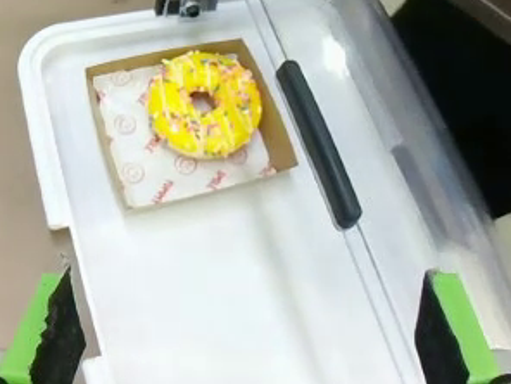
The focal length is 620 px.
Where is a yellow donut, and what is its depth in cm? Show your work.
Position in the image: (194, 134)
Endpoints: (147, 103), (261, 103)
Span in pixels = 261 − 147 = 114 px
Physical span ≈ 9.3 cm
Distance = focal length × physical span / span in pixels = 620 × 9.3 / 114 = 50.6 cm
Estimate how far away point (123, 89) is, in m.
0.520
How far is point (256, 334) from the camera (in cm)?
44.5
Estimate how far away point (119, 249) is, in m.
0.457
